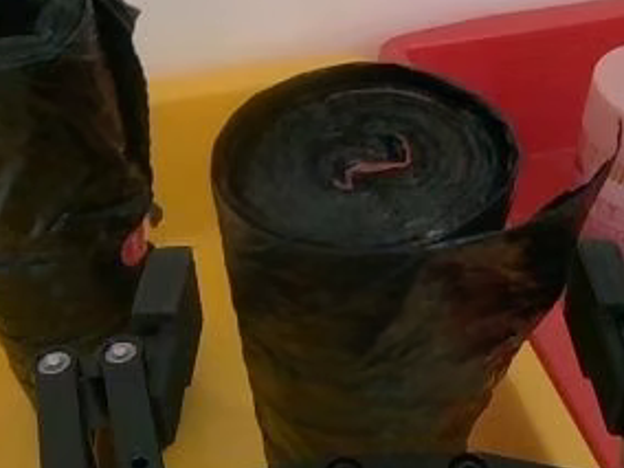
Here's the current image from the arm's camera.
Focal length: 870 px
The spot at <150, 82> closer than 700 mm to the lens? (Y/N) Y
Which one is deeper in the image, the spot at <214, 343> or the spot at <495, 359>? spot at <214, 343>
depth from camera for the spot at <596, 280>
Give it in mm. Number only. 160
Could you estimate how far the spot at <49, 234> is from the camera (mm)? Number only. 214
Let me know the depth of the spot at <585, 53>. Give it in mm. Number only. 372
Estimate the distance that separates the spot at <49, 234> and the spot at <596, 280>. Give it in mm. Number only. 129
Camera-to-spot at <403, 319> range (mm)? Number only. 131
